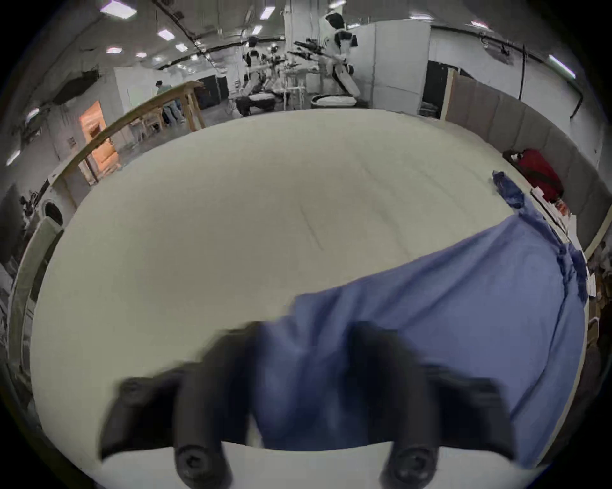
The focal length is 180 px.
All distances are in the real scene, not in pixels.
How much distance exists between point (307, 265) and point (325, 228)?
0.040 m

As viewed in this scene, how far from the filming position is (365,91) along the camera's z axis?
230.1cm

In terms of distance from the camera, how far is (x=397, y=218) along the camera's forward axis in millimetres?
163

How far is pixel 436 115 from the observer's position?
245.3 centimetres

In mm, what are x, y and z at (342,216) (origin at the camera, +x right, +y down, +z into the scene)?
(33, -26, 164)

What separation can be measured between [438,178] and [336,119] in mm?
364

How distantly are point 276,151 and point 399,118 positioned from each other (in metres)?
0.617

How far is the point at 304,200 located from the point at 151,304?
173 millimetres

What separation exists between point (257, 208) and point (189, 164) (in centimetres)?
23.0

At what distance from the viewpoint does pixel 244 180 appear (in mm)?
212

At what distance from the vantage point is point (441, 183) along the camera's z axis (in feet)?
0.703

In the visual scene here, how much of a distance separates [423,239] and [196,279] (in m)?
0.198

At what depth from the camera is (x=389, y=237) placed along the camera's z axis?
14.8 cm

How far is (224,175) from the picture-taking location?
22.6 centimetres

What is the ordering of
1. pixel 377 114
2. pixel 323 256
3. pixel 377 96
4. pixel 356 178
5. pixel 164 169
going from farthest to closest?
pixel 377 96 > pixel 377 114 > pixel 164 169 > pixel 356 178 > pixel 323 256

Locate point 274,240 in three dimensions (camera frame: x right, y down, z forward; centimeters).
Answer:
(-2.6, -0.4, 14.7)

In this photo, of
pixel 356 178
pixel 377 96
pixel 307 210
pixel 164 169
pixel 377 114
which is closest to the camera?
pixel 307 210

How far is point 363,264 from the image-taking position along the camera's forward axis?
0.131 meters

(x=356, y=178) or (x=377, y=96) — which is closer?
(x=356, y=178)

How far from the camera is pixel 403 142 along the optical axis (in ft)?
1.075

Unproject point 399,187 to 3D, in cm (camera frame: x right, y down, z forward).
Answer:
(11.6, -7.1, 19.9)

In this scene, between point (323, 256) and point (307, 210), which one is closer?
point (323, 256)

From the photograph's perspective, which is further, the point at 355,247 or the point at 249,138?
the point at 249,138
